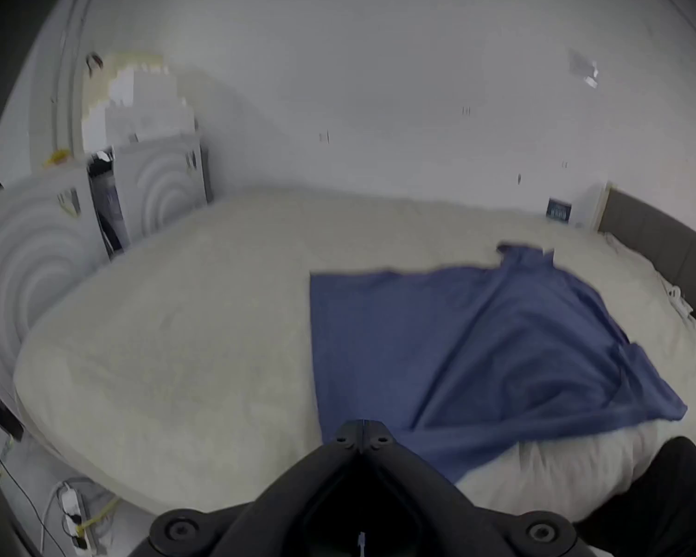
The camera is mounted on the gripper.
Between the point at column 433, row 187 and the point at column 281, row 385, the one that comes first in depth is the point at column 281, row 385.
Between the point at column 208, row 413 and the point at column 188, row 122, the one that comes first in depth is the point at column 208, row 413.
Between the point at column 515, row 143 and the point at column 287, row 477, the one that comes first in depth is the point at column 287, row 477.
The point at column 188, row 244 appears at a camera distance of 60.6 cm.
